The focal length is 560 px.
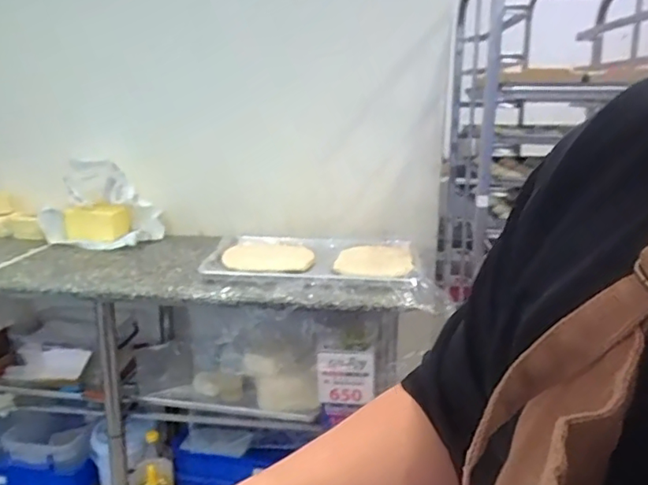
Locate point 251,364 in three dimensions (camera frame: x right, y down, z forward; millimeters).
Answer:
(-207, 347, 1575)

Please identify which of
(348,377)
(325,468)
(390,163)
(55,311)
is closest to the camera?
(325,468)

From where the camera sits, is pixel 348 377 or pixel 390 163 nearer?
pixel 348 377

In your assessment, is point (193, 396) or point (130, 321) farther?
point (130, 321)

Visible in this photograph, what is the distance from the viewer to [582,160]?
287mm

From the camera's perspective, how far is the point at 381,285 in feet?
4.744

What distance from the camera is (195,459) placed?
1.932 m

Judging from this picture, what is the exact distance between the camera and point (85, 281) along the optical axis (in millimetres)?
1567

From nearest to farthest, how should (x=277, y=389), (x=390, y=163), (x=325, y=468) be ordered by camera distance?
(x=325, y=468) < (x=277, y=389) < (x=390, y=163)

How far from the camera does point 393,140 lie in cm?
193.7

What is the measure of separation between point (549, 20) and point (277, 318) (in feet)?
4.333

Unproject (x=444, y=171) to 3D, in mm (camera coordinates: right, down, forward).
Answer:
(435, -258, 2013)

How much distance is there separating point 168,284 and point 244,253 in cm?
27.0

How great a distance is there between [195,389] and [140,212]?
0.681 metres

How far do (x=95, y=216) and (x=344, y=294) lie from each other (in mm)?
1078

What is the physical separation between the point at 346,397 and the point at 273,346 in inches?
9.82

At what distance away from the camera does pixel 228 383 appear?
1.740 meters

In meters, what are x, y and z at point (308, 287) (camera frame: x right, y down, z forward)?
(-0.040, 0.117, 1.437)

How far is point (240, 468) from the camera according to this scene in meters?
1.949

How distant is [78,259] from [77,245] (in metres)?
0.149

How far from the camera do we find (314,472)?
0.366 metres

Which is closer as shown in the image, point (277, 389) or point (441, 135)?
point (277, 389)

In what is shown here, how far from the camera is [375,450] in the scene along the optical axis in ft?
1.259
